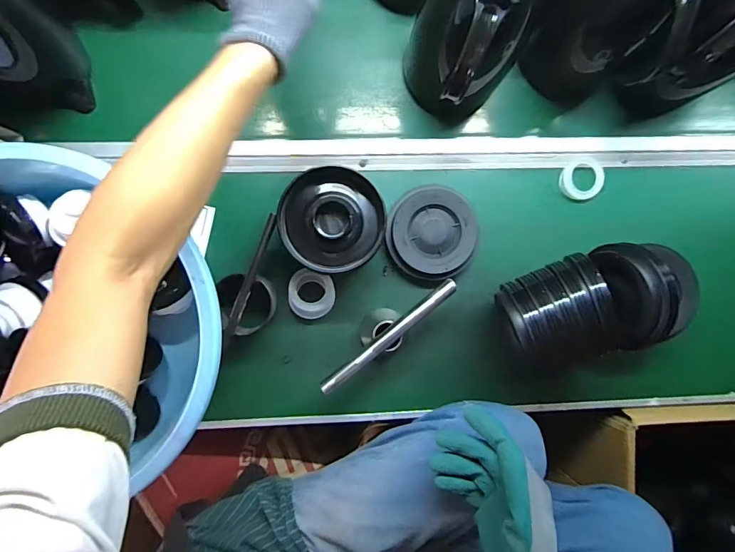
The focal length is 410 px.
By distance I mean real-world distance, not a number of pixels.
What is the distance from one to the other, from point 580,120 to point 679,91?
124 mm

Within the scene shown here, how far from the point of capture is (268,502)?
1.678 feet

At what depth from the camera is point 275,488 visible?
0.54 m

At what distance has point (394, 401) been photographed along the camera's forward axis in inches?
22.17

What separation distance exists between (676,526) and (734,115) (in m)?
0.69

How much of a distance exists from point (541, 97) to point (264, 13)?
0.44 meters

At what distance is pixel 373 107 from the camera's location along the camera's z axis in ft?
1.83

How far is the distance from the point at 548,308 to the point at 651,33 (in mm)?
321

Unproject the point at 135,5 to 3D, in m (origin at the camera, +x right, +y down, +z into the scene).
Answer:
(-0.303, -0.353, 0.538)

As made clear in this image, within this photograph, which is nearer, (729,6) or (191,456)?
(729,6)

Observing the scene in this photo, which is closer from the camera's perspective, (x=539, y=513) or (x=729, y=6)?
(x=539, y=513)

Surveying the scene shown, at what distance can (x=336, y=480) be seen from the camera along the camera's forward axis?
0.49 m

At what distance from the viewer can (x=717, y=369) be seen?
68.7cm

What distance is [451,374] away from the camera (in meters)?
0.57

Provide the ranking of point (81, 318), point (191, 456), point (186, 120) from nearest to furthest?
point (81, 318), point (186, 120), point (191, 456)

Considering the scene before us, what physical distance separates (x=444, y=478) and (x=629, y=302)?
0.28 metres

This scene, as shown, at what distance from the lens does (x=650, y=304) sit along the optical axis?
0.43m

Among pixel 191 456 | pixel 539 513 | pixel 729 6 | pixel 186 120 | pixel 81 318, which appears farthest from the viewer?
pixel 191 456

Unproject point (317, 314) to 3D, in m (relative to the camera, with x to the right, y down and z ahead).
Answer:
(-0.066, 0.050, 0.540)

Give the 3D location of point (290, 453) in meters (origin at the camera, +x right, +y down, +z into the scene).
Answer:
(-0.118, 0.274, 0.634)

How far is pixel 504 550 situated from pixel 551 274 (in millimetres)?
286

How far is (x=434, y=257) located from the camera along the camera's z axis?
0.54m

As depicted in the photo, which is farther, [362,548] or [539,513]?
[362,548]
